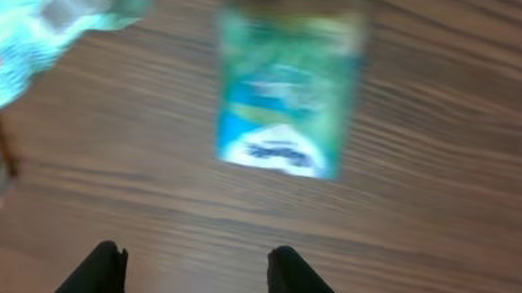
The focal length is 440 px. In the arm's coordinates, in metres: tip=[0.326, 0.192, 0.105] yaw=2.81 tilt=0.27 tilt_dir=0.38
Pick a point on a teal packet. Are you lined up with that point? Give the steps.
Teal packet: pixel (294, 29)
Going straight down, the gripper lands at: (255, 79)
Error right in the picture: about 0.012 m
Error up in the picture: about 0.020 m
Picture right, in the arm's axes = (cos(yaw), sin(yaw)) = (cos(2.81), sin(2.81)) = (-0.946, 0.326)
Picture up, in the arm's axes = (-sin(yaw), cos(yaw)) = (-0.326, -0.946)
Move = error right * picture right + error up * picture up = 0.012 * (-0.946, 0.326) + 0.020 * (-0.326, -0.946) = (-0.018, -0.015) m
Goal = tip + move = (0.326, 0.192) + (-0.018, -0.015) = (0.308, 0.177) m
Distance to move = sqrt((-0.018)^2 + (-0.015)^2) = 0.023 m
Lined up (within 0.02 m)? 0.023 >= 0.02, so no
